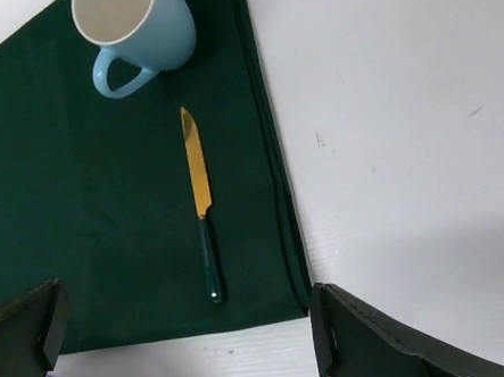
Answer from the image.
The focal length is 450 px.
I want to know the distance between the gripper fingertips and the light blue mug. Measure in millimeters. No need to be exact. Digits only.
332
